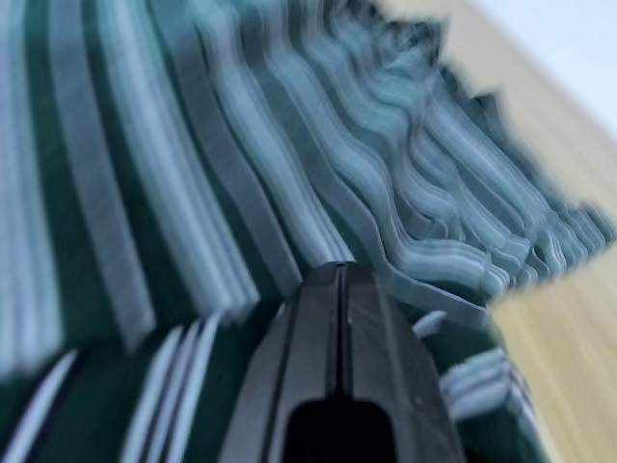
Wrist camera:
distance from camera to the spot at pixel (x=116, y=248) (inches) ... 4
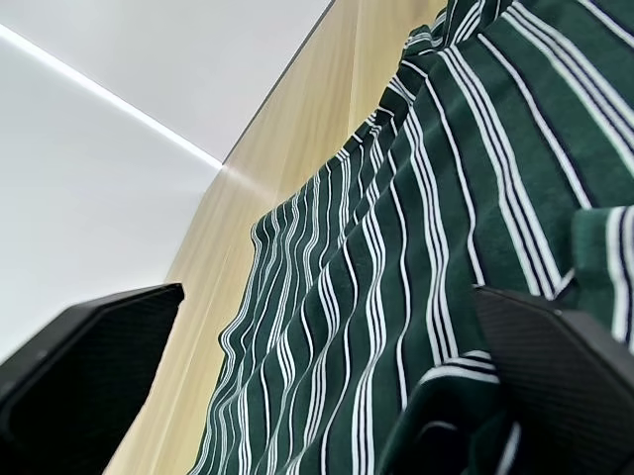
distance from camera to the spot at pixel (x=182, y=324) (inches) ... 18
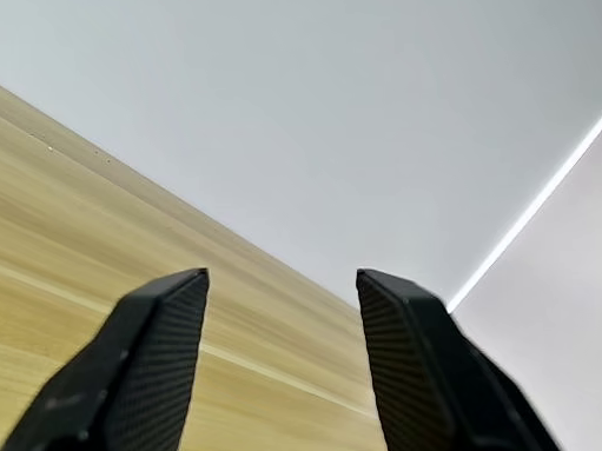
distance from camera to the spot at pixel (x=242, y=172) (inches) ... 26
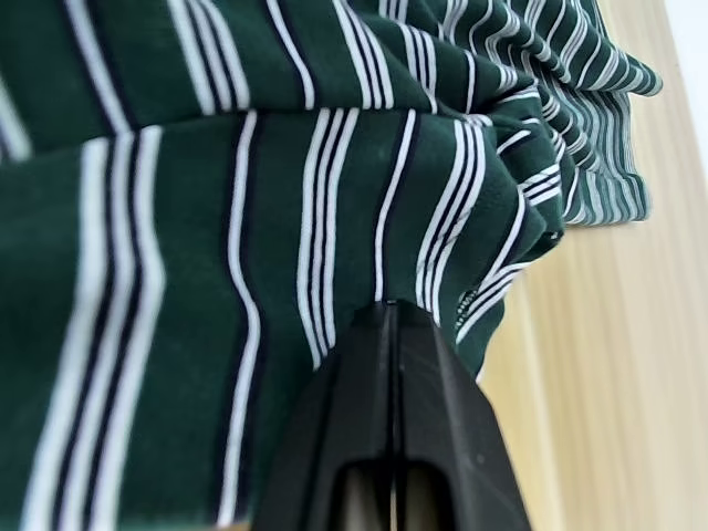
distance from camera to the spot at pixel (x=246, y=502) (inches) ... 3
